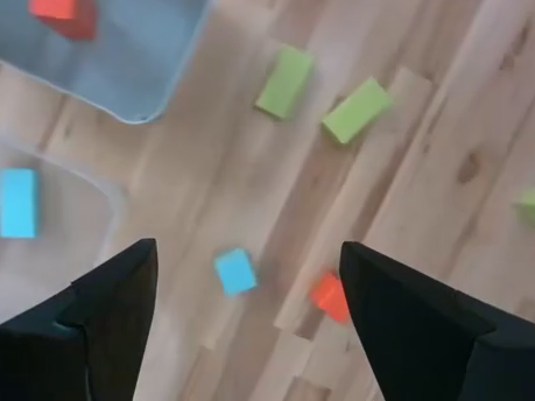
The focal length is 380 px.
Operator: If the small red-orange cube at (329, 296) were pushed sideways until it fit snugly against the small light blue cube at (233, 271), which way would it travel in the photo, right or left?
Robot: left
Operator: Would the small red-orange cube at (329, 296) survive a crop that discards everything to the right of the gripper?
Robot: no
